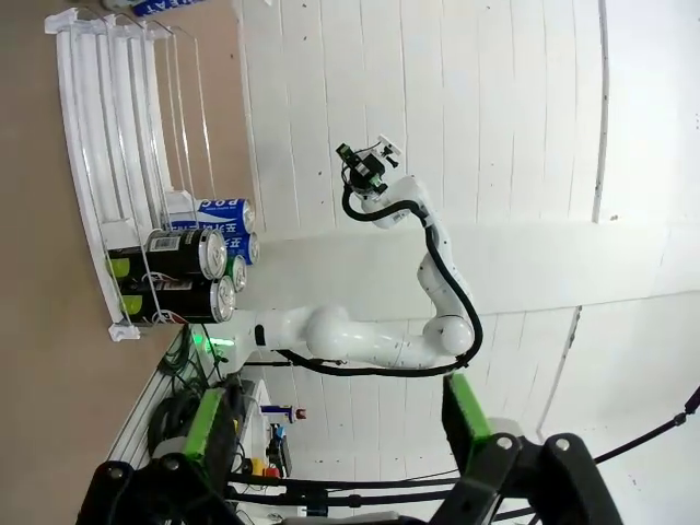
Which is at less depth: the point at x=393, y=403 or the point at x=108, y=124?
point at x=108, y=124

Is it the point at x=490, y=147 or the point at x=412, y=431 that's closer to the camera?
point at x=490, y=147

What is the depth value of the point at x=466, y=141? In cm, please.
189

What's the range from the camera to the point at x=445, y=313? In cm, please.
101

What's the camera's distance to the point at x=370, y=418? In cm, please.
268

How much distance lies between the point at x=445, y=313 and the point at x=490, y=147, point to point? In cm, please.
125

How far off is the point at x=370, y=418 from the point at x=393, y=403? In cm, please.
21

